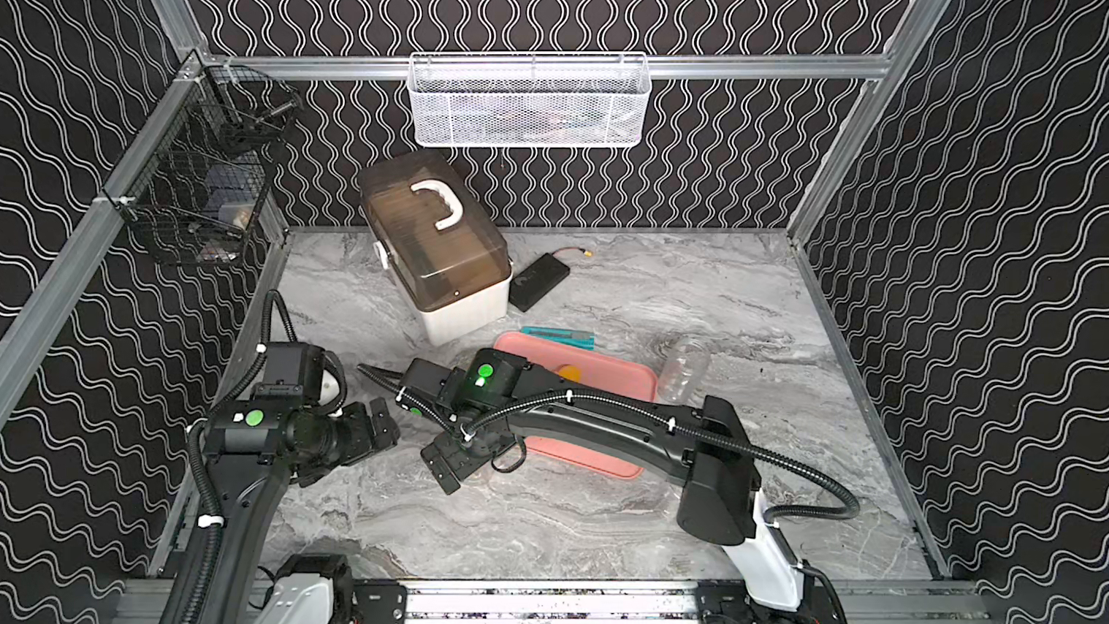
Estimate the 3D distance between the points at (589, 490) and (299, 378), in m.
0.51
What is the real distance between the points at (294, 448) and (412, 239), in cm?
60.8
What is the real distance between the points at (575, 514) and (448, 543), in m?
0.20
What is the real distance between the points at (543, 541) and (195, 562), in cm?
52.3
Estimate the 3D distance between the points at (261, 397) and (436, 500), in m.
0.39
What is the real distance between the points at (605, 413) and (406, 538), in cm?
47.4
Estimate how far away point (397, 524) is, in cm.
84.4
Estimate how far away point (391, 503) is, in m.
0.86
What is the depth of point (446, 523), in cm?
84.2
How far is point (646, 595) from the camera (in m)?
0.79
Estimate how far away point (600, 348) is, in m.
1.03
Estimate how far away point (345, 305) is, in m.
1.11
